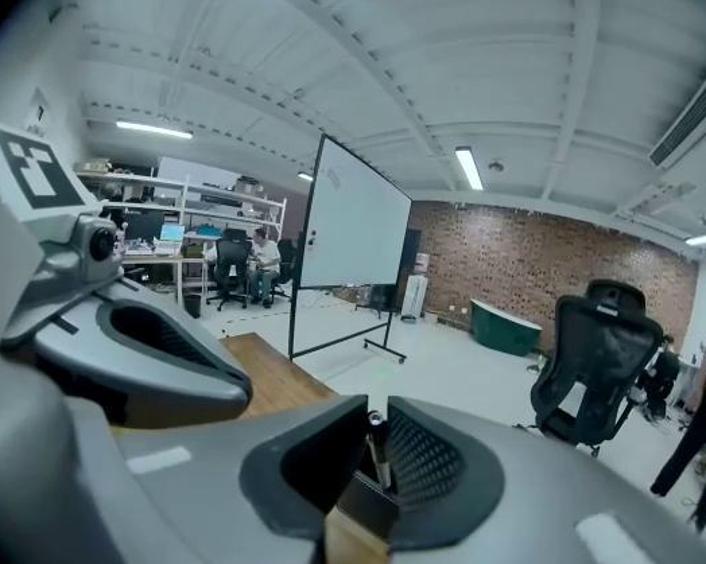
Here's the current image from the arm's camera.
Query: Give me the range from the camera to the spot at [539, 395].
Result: approximately 70.6 cm
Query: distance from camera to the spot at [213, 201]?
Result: approximately 438.5 cm
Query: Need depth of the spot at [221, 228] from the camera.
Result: approximately 469.3 cm
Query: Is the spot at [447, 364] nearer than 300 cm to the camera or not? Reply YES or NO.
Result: YES
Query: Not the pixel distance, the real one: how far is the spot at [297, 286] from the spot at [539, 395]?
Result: approximately 150.4 cm
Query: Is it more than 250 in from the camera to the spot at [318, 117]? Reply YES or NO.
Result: NO
